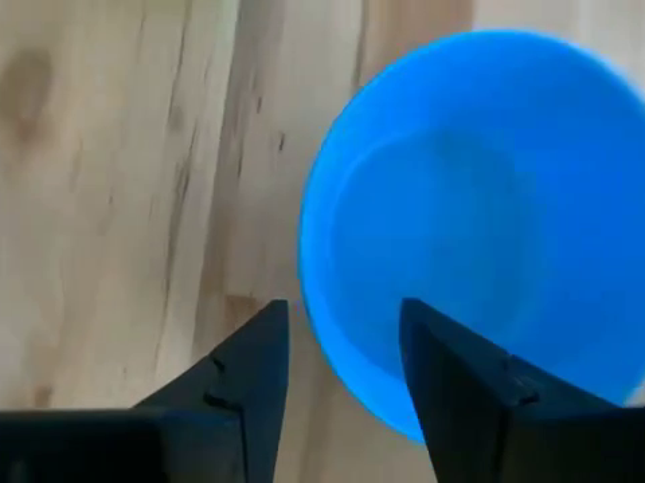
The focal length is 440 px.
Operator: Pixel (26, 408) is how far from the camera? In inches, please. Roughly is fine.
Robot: 6 in
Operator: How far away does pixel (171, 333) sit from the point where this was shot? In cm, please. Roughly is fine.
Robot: 15 cm
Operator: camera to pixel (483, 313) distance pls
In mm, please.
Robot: 167 mm
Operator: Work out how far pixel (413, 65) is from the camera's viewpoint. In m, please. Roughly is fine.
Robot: 0.13 m
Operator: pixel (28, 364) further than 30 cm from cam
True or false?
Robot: false
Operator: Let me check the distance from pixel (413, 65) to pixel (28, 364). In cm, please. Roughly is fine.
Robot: 16 cm
